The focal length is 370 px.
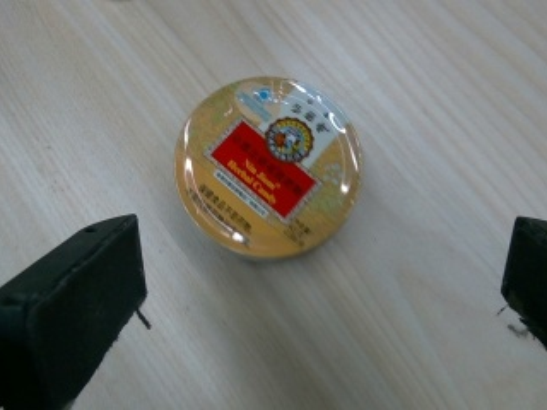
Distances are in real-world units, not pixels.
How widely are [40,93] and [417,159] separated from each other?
0.167m

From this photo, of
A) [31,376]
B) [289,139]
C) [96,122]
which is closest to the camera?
[31,376]

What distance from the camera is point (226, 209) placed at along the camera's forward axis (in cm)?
13.5

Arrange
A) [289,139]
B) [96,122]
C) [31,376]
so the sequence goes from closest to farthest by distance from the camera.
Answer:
[31,376] → [289,139] → [96,122]

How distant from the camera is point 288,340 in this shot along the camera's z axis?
0.481 feet

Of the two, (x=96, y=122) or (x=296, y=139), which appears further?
(x=96, y=122)

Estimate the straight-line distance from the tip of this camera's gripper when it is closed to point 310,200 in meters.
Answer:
0.025

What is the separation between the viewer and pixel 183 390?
142 millimetres

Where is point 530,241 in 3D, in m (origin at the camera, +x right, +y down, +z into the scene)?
(0.055, 0.008, 0.077)

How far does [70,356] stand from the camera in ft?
0.215

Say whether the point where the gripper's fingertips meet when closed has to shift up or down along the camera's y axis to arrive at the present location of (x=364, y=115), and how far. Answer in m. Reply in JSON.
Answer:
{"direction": "up", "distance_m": 0.047}

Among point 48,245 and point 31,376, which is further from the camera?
point 48,245

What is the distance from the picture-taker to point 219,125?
0.140 metres

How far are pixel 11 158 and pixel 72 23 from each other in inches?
2.61

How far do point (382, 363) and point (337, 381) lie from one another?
19 millimetres

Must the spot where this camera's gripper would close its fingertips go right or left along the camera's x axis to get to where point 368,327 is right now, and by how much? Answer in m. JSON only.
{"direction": "right", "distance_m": 0.024}

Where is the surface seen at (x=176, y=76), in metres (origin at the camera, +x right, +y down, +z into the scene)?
(-0.042, -0.057, 0.166)

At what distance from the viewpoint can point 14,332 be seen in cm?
5.7

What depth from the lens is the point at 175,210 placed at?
15.5 cm

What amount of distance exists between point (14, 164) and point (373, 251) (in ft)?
0.503

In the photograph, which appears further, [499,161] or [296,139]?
[499,161]

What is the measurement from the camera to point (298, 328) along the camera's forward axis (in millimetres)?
148

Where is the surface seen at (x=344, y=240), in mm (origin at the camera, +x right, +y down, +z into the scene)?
(30, 15, 154)

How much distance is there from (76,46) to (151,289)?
11.3 centimetres

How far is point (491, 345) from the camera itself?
148 millimetres

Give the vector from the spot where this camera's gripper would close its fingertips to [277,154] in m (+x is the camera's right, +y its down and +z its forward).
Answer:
(-0.012, -0.025, 0.026)

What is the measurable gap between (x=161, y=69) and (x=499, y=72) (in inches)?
6.20
